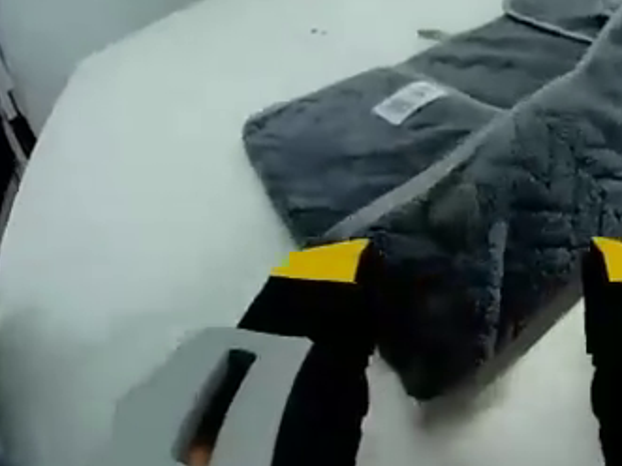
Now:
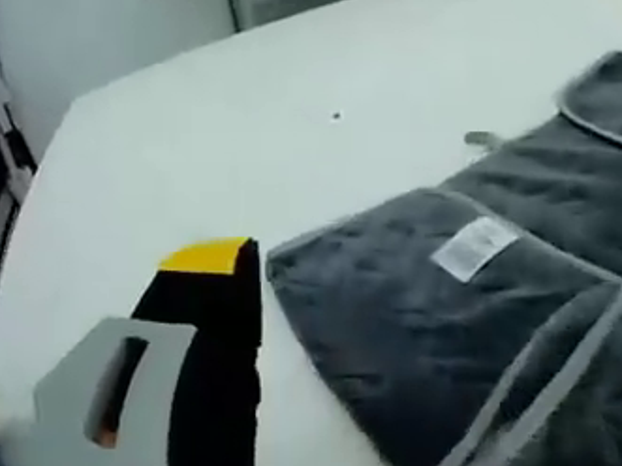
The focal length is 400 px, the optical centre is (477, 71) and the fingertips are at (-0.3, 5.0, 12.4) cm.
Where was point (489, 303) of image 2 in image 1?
[416, 137]
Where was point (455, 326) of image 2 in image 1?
[385, 153]
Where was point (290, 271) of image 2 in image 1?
[261, 131]
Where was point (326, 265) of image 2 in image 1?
[290, 123]
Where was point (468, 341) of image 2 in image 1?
[394, 163]
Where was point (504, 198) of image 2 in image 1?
[445, 71]
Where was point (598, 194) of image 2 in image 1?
[526, 65]
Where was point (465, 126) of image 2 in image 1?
[420, 28]
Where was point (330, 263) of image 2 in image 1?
[293, 121]
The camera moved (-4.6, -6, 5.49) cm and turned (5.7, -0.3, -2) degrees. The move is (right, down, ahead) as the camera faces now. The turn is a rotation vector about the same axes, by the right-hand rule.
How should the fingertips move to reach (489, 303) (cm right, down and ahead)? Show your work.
In image 1: (416, 137)
Lens distortion: too large to triangulate
Depth ≈ 19.0 cm
Right of the camera ≈ 0.6 cm
Down from the camera ≈ 12.5 cm
From the fingertips = (right, down, depth) − fingertips = (0.6, 12.5, 19.0) − (-0.3, 5.0, 12.4) = (0.9, 7.5, 6.6) cm
Between the fingers? no
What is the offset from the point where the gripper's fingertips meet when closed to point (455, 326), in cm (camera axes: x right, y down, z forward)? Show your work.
In image 1: (385, 153)
Lens distortion: too large to triangulate
Depth ≈ 17.7 cm
Right of the camera ≈ -1.2 cm
Down from the camera ≈ 13.2 cm
From the fingertips = (right, down, depth) − fingertips = (-1.2, 13.2, 17.7) − (-0.3, 5.0, 12.4) = (-0.9, 8.2, 5.3) cm
Between the fingers? no
